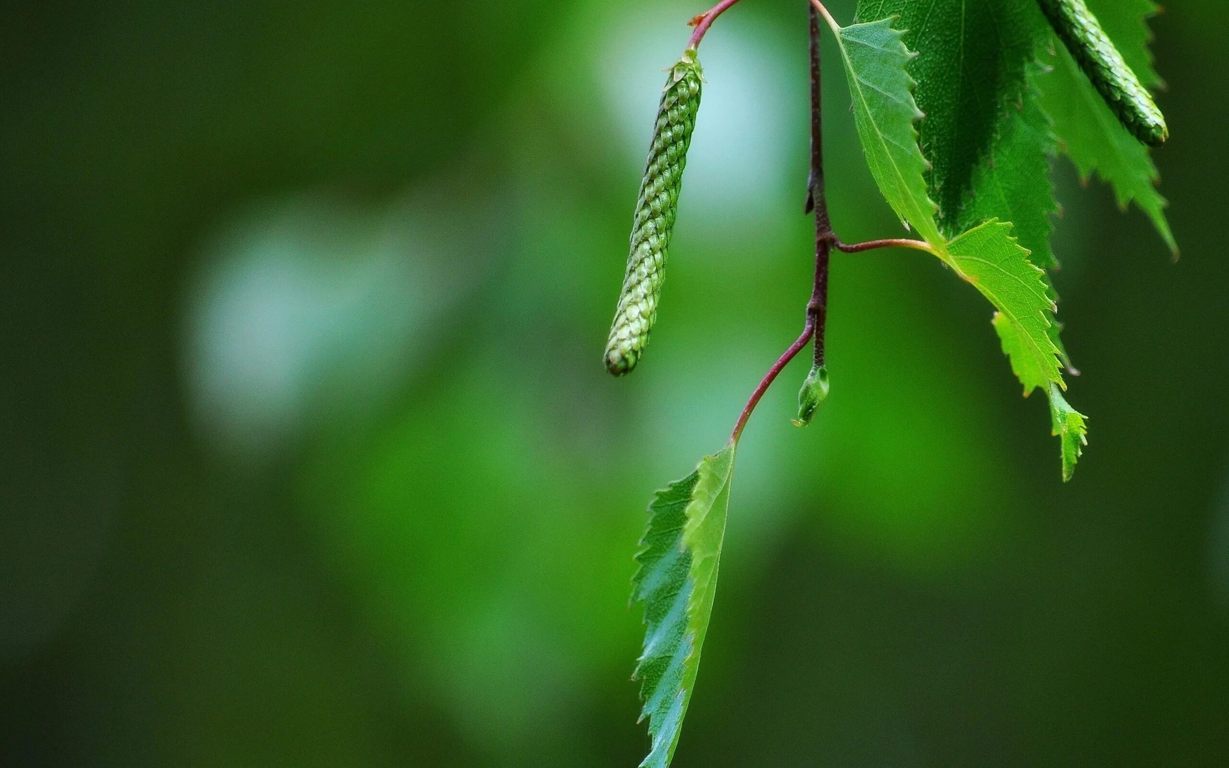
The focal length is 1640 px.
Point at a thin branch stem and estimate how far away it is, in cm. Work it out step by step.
Pixel: (771, 378)
Edges: (730, 441), (810, 323)
Size in pixels = sqrt((810 - 730)**2 + (441 - 323)**2) = 143 px
True size ~ 1.3 cm
Distance = focal length * true size / size in pixels = 1640 * 1.3 / 143 = 14.9 cm
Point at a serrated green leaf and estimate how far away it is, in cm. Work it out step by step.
Pixel: (889, 119)
Edges: (861, 23), (925, 240)
Size in pixels = sqrt((925 - 861)**2 + (240 - 23)**2) = 226 px
True size ~ 1.9 cm
Distance = focal length * true size / size in pixels = 1640 * 1.9 / 226 = 13.8 cm
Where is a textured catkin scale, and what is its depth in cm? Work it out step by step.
Pixel: (654, 216)
Edges: (620, 374), (691, 52)
Size in pixels = sqrt((691 - 620)**2 + (374 - 52)**2) = 330 px
True size ~ 3.0 cm
Distance = focal length * true size / size in pixels = 1640 * 3.0 / 330 = 14.9 cm
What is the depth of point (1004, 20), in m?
0.154
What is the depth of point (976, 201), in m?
0.159
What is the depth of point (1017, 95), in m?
0.157
